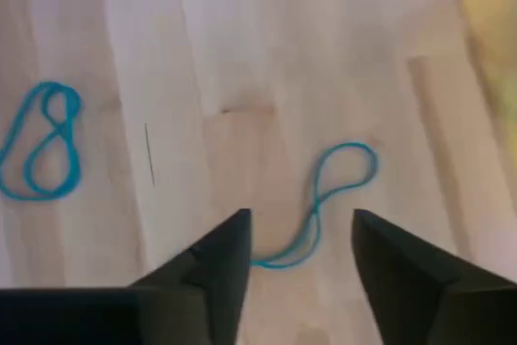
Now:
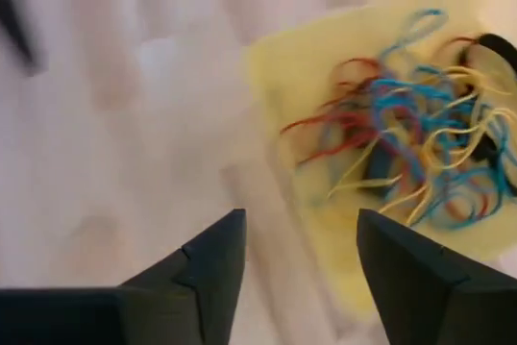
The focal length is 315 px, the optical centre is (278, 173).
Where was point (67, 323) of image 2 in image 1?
on the gripper
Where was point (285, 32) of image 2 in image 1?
out of view
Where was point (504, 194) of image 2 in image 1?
out of view
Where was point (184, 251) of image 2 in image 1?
on the gripper
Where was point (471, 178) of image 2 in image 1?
out of view
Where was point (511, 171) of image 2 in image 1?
out of view
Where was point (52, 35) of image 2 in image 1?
out of view
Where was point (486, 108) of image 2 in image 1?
out of view
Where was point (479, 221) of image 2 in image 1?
out of view
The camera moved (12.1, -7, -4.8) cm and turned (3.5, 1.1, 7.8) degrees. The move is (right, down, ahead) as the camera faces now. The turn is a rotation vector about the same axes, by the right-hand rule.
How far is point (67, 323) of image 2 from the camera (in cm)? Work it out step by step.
Match in image 1: it moves with the camera, so can't triangulate
Depth by eye ~ 3.6 cm
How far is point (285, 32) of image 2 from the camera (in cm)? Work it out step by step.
Match in image 1: out of view, so can't triangulate
Depth by eye ~ 27.8 cm
